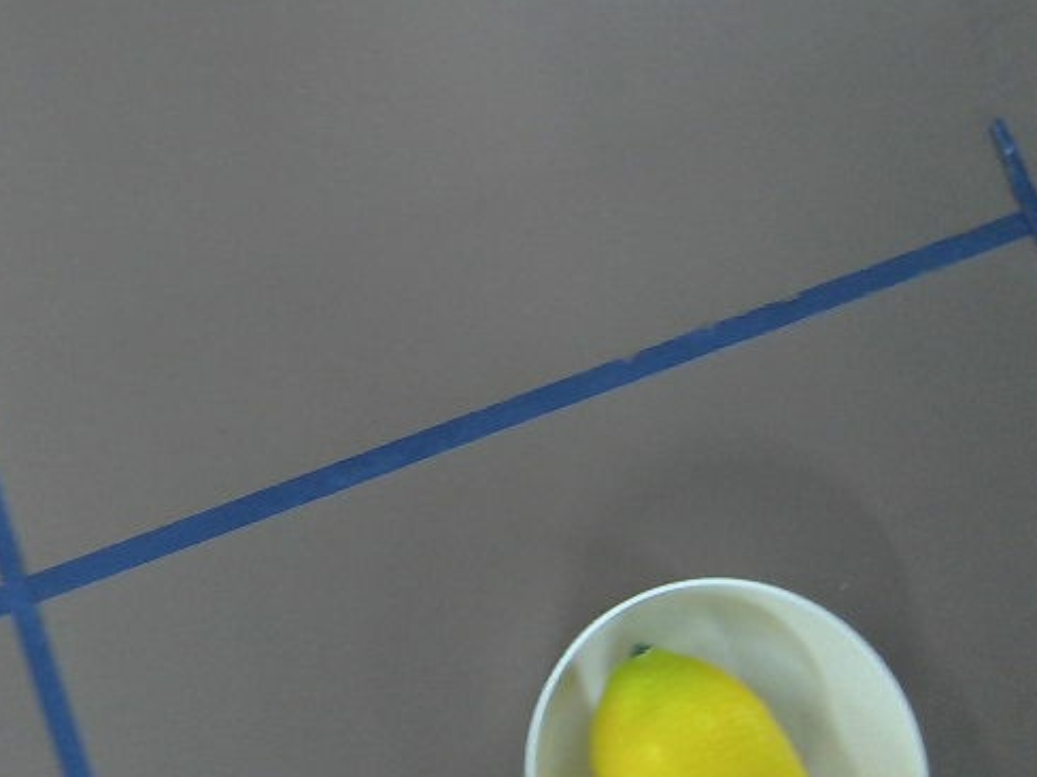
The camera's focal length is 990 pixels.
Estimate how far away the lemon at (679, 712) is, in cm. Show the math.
Actual size ≈ 5.5 cm
Opposite edges: (596, 712), (770, 712)
Apparent size = 770 - 596 = 174 px
Depth = focal length * actual size / apparent size = 990 * 5.5 / 174 = 31.3 cm
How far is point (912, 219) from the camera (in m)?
0.38
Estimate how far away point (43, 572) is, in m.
0.36
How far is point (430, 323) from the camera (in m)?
0.37
